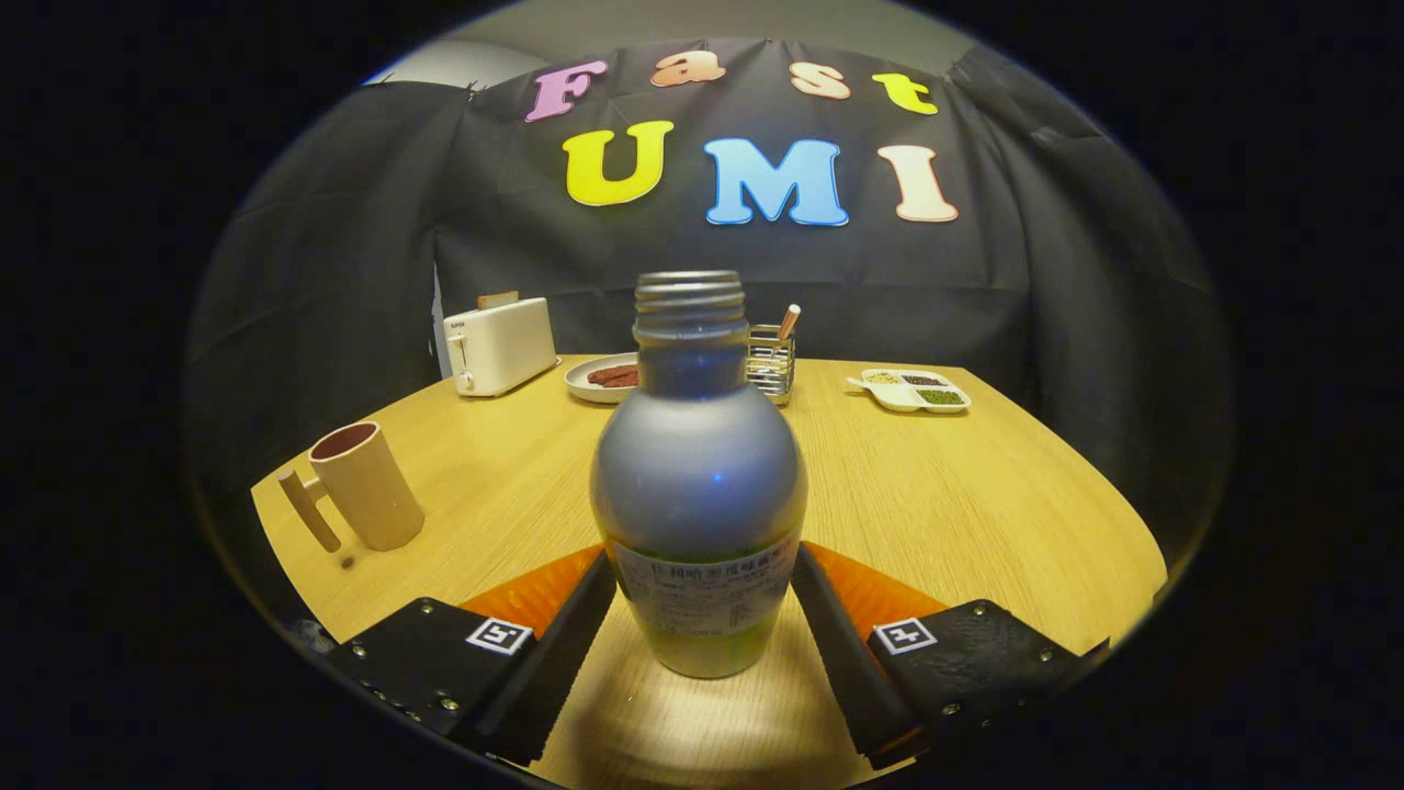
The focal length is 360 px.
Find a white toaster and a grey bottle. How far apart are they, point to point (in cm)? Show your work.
White toaster: pixel (499, 338), depth ≈ 54.3 cm
Grey bottle: pixel (699, 486), depth ≈ 8.6 cm
Gap across the image ≈ 40.5 cm
Depth gap = 54.3 - 8.6 = 45.7 cm
Total distance = sqrt(gap across the image^2 + depth gap^2) = sqrt(40.5^2 + 45.7^2) = 61.1 cm
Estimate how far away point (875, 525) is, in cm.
24.6
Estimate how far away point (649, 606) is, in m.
0.107
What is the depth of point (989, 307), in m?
0.582
